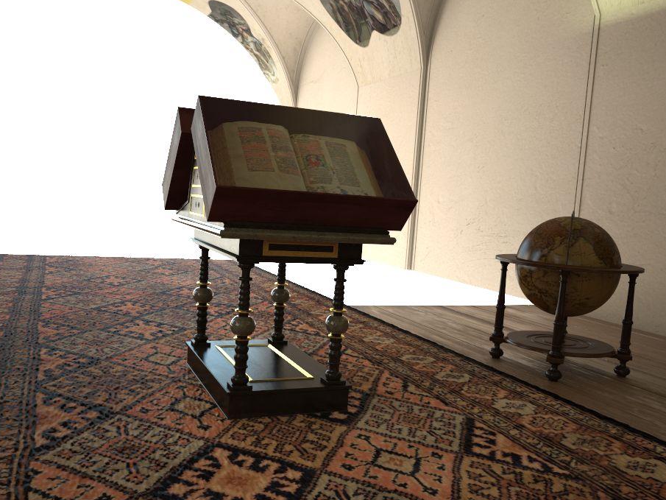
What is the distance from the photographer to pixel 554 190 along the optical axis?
998 centimetres

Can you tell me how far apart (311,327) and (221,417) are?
9.90 feet

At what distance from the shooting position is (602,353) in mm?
5597

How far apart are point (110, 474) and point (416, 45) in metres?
12.0

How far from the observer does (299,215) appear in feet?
12.5

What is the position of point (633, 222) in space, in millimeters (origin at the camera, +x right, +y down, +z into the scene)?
(3911, -354, 8495)

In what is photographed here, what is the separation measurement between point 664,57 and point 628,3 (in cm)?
105

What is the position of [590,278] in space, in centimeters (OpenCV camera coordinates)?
(217, 24, 549)

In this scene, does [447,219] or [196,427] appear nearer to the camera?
[196,427]

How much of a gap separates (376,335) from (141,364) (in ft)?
8.43

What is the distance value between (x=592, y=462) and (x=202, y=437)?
7.21 ft

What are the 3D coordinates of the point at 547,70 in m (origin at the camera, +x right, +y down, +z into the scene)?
(3.34, -2.80, 10.24)

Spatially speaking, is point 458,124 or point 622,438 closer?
point 622,438

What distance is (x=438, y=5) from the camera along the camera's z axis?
13175 mm

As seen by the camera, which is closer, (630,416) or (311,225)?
(311,225)

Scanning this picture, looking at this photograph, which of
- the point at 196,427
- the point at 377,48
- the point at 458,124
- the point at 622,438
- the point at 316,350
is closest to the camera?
the point at 196,427

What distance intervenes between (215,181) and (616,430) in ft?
9.88

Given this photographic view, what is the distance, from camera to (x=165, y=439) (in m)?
3.57

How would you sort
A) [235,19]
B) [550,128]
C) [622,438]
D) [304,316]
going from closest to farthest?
[622,438], [304,316], [550,128], [235,19]

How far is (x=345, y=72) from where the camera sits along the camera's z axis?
17.3 m

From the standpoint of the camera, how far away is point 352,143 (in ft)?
13.7

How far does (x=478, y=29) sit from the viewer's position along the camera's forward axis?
39.2 feet

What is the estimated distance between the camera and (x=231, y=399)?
155 inches
